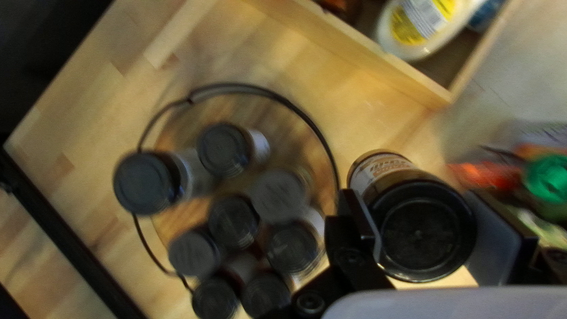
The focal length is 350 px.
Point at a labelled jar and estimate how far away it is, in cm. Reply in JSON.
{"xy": [233, 146], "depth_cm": 29.2}
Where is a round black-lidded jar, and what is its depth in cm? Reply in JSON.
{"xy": [233, 217], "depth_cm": 29.6}
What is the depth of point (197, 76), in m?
0.430
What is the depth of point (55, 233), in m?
0.476
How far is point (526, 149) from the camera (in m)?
0.278
